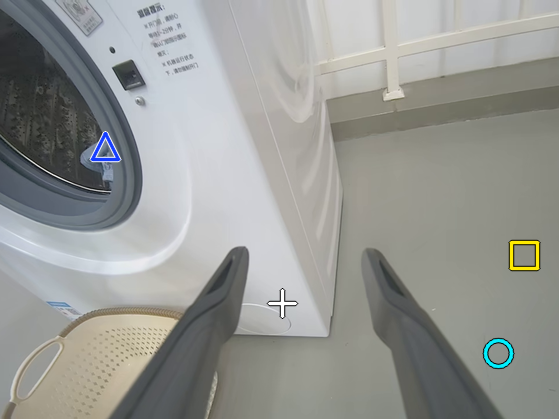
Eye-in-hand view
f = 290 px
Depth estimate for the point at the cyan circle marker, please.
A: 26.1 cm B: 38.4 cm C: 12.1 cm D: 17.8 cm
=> B
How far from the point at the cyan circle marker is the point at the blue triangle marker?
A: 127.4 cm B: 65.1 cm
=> B
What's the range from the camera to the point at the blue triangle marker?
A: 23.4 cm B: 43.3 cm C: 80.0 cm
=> B
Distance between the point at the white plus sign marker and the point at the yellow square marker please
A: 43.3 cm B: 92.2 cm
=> A
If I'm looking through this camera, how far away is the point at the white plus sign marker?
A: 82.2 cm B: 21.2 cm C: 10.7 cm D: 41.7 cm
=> D
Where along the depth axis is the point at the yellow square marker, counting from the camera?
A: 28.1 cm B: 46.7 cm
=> B
